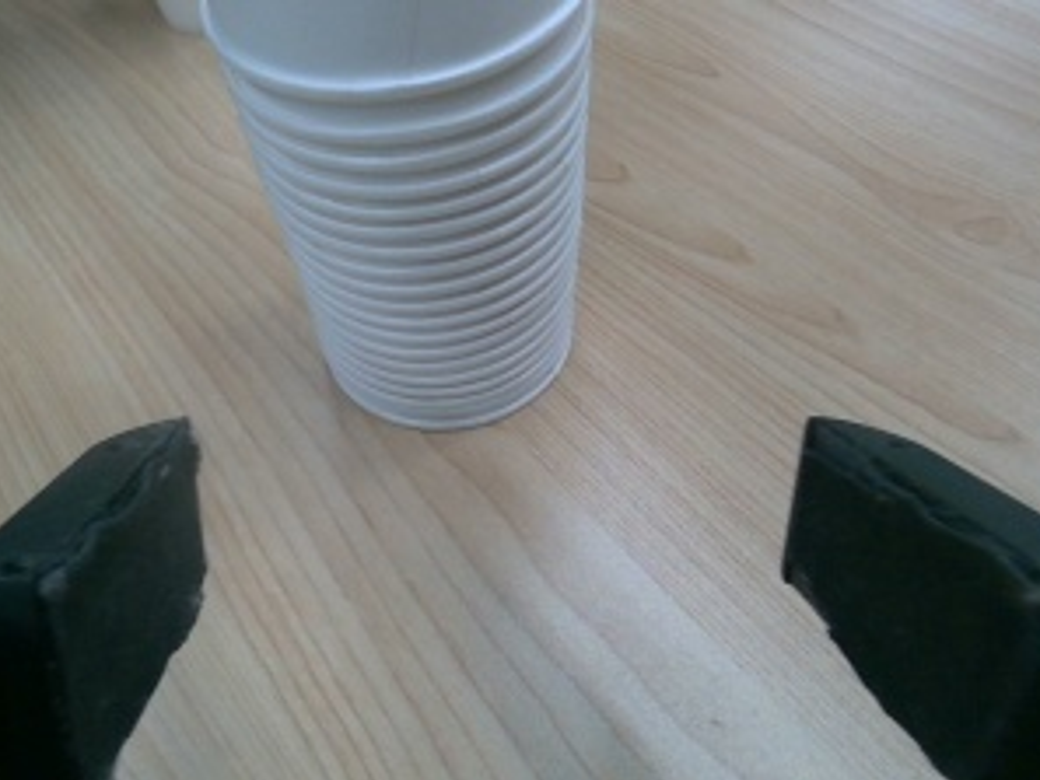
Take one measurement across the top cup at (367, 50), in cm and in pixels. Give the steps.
Real span ≈ 5.4 cm
Endpoints: (218, 50), (534, 50)
Span in pixels = 534 - 218 = 316 px
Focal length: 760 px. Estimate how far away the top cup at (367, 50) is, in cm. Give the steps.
Distance = focal length * real span / span in pixels = 760 * 5.4 / 316 = 13.0 cm
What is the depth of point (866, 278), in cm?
21.9
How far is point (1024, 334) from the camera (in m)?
0.204
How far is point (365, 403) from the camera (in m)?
0.210
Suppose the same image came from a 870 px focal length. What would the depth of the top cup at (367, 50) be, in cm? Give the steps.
Distance = focal length * real span / span in pixels = 870 * 5.4 / 316 = 14.9 cm
